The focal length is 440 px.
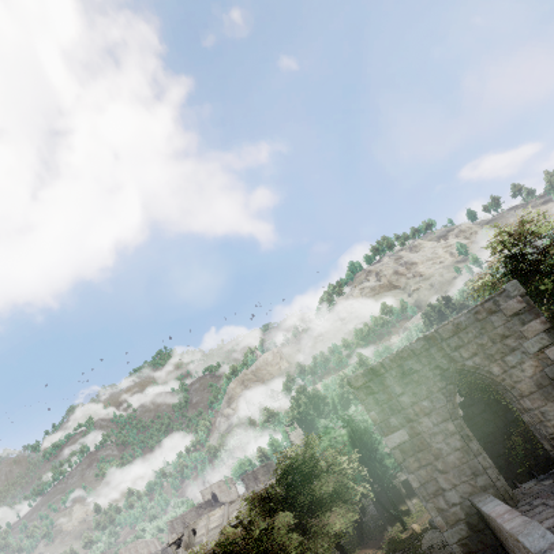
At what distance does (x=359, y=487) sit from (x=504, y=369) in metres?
14.5

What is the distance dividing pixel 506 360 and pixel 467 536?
5.20 meters

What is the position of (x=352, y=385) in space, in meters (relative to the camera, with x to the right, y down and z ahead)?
(2.40, 3.61, 14.25)

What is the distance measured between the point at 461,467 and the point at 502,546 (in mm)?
2106

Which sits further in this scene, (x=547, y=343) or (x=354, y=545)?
(x=354, y=545)

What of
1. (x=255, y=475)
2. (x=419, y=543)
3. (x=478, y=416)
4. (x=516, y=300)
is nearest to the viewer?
(x=516, y=300)

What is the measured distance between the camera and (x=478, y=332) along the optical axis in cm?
1408

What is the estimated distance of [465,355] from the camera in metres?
13.9

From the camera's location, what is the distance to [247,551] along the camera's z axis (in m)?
13.7

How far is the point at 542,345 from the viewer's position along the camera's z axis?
13550 millimetres

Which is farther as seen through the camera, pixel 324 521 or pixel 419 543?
pixel 419 543

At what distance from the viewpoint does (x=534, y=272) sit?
16.0 metres

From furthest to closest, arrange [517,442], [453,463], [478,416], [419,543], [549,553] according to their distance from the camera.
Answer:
[419,543] > [478,416] > [517,442] > [453,463] > [549,553]

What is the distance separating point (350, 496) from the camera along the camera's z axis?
2230 centimetres

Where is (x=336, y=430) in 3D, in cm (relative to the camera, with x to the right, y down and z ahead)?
(429, 1160, 3227)

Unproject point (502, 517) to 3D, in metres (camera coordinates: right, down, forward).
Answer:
(4.86, 5.28, 9.58)

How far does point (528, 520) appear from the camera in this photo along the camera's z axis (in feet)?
28.2

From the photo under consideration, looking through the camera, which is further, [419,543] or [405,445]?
[419,543]

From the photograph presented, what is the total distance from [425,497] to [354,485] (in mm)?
11645

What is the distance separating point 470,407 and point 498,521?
9480 millimetres

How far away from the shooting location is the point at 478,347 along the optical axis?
13.9 m

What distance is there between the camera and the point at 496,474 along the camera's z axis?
1274 centimetres

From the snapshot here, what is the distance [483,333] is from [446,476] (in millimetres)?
4472
